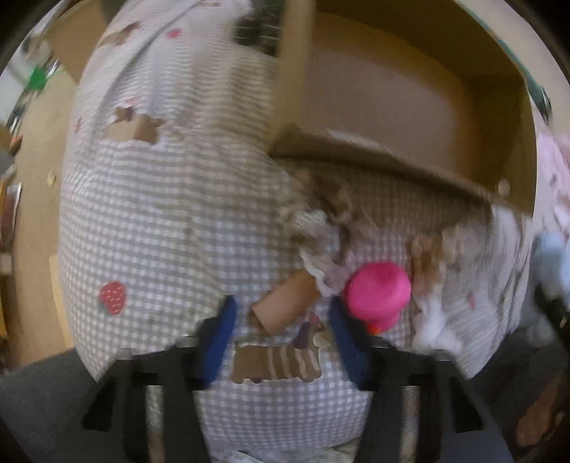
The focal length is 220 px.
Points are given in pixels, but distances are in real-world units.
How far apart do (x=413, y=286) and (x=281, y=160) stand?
15.5cm

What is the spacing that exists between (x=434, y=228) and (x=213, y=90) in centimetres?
25.2

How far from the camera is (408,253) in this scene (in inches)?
6.74

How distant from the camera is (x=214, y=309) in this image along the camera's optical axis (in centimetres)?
14.7

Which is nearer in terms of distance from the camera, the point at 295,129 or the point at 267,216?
the point at 295,129

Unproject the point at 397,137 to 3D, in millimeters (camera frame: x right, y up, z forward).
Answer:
(117, 107, 182)

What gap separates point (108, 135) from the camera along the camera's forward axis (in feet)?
0.464

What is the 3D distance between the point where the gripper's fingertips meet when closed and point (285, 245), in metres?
0.040

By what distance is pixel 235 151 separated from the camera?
0.157 m

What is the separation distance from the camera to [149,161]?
0.471ft

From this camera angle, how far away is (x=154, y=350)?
0.127m

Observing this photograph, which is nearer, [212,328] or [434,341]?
[212,328]

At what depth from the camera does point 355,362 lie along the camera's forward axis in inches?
2.98

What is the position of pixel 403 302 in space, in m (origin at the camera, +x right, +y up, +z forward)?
(0.084, -0.042, 0.133)

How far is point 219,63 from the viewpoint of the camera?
17.2 cm

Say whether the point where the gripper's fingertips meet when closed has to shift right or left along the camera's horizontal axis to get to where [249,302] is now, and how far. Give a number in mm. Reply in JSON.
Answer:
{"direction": "left", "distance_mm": 23}

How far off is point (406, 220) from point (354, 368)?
5.62 inches

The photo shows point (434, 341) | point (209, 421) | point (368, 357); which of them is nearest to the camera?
point (368, 357)

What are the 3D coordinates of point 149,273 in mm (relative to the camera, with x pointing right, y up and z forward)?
(-99, -23, 141)

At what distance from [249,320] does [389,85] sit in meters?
0.262

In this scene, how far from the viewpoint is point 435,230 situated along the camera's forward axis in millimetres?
175

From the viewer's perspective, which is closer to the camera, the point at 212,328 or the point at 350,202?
the point at 212,328

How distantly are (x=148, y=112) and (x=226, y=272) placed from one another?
0.163m

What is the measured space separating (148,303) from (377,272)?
0.170 metres

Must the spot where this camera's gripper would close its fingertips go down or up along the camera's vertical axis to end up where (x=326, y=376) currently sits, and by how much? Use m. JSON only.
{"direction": "down", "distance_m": 0.065}

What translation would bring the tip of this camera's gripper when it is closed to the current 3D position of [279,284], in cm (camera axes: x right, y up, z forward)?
(-0.2, 0.5, 2.2)

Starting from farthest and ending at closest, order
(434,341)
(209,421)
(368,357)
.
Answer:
(434,341) > (209,421) > (368,357)
